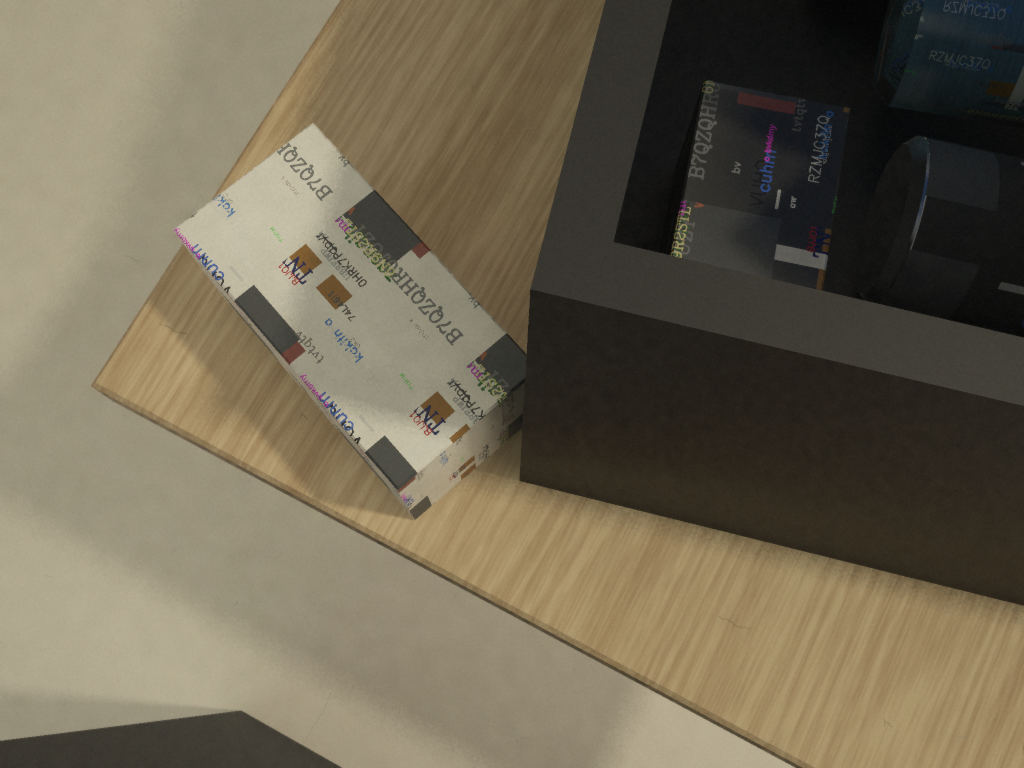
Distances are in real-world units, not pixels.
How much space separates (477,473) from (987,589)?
0.638 ft

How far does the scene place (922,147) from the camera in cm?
39.8

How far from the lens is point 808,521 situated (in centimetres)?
36.6

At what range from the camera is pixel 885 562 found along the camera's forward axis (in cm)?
40.3

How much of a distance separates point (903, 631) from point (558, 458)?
0.156 metres

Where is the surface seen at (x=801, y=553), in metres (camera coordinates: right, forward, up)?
(0.111, 0.423, -0.065)

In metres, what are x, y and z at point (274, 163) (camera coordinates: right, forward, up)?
(-0.083, 0.385, 0.077)

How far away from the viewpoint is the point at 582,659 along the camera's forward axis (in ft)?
3.481

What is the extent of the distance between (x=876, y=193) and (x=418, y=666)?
29.47 inches

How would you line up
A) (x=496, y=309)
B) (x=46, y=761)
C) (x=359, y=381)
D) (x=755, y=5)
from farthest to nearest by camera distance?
(x=46, y=761), (x=755, y=5), (x=496, y=309), (x=359, y=381)

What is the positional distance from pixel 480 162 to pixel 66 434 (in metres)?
0.799

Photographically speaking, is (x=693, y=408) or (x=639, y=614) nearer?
(x=693, y=408)

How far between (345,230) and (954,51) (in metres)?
0.223

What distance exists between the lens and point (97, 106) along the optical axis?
3.976 feet

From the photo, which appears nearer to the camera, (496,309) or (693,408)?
(693,408)

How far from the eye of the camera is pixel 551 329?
238 mm

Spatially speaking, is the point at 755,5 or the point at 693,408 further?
the point at 755,5

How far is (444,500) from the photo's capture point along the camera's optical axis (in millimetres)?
428

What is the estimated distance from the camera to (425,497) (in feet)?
1.321

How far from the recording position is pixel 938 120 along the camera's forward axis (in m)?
0.467

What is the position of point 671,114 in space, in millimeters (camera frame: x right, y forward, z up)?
(68, 467, 115)

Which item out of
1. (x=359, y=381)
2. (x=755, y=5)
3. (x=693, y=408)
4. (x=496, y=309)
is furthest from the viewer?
(x=755, y=5)

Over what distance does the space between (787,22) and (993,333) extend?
30.4 centimetres
